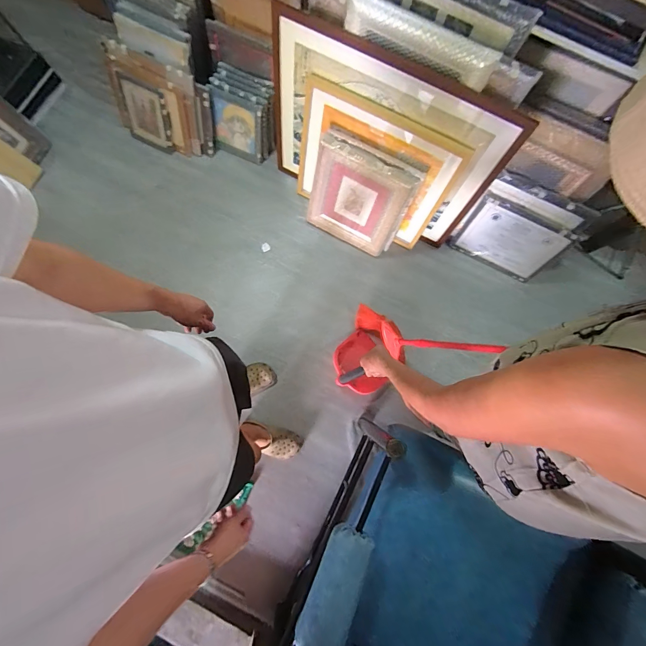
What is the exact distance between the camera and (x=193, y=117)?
1.389 meters

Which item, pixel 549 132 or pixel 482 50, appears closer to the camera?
pixel 482 50

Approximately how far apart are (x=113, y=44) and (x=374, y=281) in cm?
136.1

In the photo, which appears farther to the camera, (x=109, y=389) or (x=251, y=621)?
(x=251, y=621)

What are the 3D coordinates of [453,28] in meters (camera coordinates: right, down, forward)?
(0.340, -0.766, 0.871)

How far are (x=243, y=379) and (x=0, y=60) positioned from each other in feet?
6.032

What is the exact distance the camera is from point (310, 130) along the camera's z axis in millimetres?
1249

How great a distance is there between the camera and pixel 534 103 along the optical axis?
1.062 m

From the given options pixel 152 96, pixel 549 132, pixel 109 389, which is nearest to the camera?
pixel 109 389

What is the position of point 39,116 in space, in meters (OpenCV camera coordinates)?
(-1.254, -0.914, 1.479)

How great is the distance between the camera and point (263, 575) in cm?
120.1

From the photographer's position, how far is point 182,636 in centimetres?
114.7

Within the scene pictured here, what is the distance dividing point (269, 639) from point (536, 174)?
1808 mm

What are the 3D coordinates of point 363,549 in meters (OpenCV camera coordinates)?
(0.092, 0.507, 0.751)

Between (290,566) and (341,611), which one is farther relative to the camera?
(290,566)

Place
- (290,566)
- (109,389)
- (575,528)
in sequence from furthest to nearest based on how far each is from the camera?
(290,566) → (575,528) → (109,389)

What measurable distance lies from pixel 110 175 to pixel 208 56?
0.660 meters

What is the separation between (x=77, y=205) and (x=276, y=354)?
3.546 feet

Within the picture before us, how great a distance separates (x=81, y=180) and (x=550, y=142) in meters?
1.843

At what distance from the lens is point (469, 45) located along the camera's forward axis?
856 millimetres

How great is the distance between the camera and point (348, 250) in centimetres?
145.8

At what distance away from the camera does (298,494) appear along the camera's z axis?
1.289 meters

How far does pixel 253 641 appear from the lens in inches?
44.15
